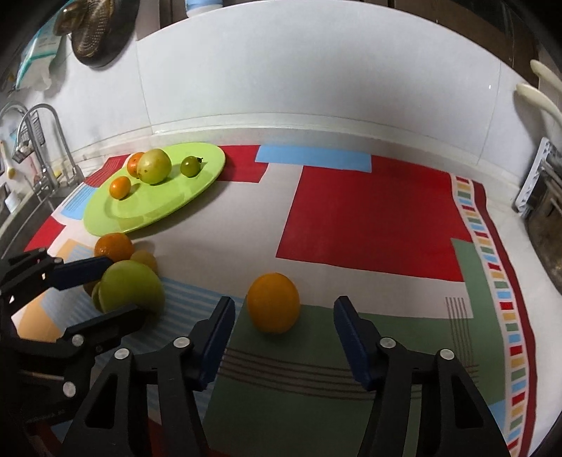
further back: point <429, 91> or the lone orange at <273, 303> ... point <429, 91>
estimated depth of point <237, 275> (m) ... 0.161
estimated depth of point <178, 90> (m) ... 0.259
point <366, 197> camera range (m) ... 0.221
point <390, 110> z-depth (m) ... 0.232
Euclidean the lone orange at <273, 303>–point <342, 86> (m) ... 0.277
